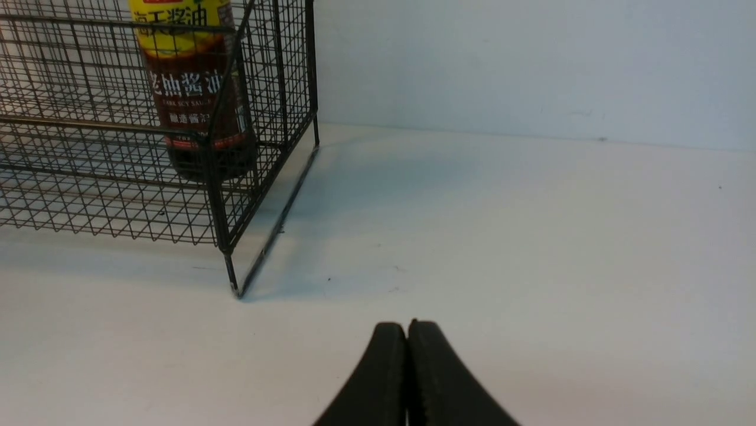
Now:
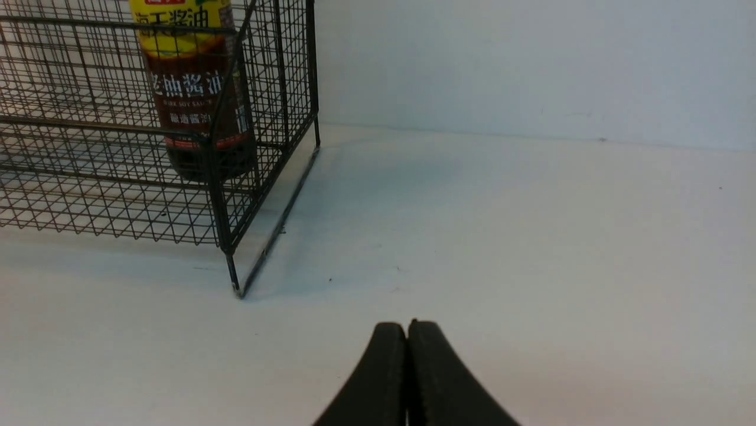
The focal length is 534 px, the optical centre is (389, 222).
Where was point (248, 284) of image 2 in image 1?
[247, 284]
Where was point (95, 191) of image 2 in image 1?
[93, 191]
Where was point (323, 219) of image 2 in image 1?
[322, 218]
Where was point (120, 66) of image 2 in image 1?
[119, 65]
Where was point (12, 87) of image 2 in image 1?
[9, 86]
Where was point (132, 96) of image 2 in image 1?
[130, 94]
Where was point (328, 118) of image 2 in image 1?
[328, 117]
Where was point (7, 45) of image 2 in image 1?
[5, 43]
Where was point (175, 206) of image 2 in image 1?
[173, 206]
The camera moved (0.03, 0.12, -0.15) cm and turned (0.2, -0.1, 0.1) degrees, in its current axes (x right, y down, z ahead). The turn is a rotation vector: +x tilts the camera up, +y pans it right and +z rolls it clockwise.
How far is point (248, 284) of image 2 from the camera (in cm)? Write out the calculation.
In image 1: (247, 284)
Lens distortion: small
Without the rotation = (247, 284) rotated by (-0.2, 0.1, -0.1) degrees = (248, 286)
Shift in y = 286 - 284 = 2 px, too small to triangulate
Depth by eye ≈ 37.7 cm
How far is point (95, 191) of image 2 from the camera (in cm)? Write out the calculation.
In image 1: (93, 191)
Lens distortion: small
Without the rotation = (93, 191) rotated by (-0.2, 0.1, -0.1) degrees = (94, 193)
Shift in y = 193 - 191 = 2 px, too small to triangulate
Depth by eye ≈ 46.6 cm
